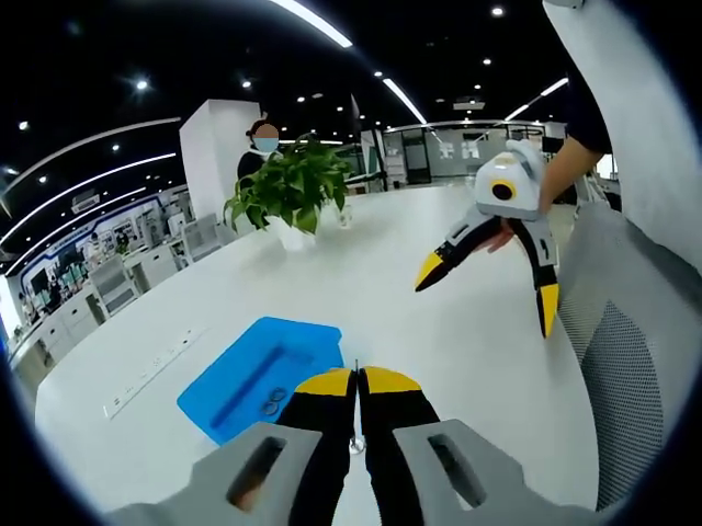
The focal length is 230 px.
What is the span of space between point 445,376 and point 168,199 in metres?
6.518

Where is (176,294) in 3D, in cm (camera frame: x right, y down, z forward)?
(-56.2, 9.5, 56.0)

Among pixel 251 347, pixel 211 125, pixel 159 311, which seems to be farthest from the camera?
pixel 211 125

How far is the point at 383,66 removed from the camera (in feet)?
9.033

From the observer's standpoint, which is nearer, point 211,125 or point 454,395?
point 454,395

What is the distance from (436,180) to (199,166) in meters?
5.217

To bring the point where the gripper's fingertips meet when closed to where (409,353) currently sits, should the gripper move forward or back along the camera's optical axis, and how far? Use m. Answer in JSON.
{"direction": "forward", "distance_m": 0.138}

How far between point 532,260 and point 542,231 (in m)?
0.035

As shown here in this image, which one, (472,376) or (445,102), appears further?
(445,102)

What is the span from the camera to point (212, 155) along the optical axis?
2478mm

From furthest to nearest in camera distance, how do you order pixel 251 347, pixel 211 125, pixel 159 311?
pixel 211 125, pixel 159 311, pixel 251 347

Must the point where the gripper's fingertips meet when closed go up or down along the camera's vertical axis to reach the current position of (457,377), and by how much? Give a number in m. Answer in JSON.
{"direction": "down", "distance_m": 0.060}

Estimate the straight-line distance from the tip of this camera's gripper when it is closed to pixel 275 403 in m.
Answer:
0.156

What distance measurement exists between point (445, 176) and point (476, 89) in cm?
245.5

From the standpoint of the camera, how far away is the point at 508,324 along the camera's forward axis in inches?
9.82

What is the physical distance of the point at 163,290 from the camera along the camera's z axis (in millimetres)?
608

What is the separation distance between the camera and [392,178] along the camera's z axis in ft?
18.609

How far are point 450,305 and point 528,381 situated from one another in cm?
17.1

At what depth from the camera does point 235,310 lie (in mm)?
416

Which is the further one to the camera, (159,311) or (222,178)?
(222,178)

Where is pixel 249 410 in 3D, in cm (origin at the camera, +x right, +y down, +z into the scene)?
(-11.7, 16.1, 19.7)

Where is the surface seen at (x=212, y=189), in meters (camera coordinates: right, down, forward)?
(-2.035, -1.061, 2.707)

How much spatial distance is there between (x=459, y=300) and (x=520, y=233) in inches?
5.78

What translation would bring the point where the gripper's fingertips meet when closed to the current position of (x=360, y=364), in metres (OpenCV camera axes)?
(0.002, 0.059, 0.136)

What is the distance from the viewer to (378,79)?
119.25 inches

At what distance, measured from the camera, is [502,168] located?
182 millimetres

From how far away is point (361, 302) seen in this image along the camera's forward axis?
1.228 ft
